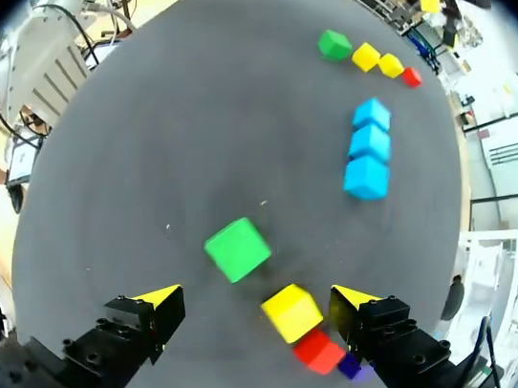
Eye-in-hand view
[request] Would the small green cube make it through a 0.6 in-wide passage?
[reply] No.
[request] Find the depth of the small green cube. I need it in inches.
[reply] 4.8 in.
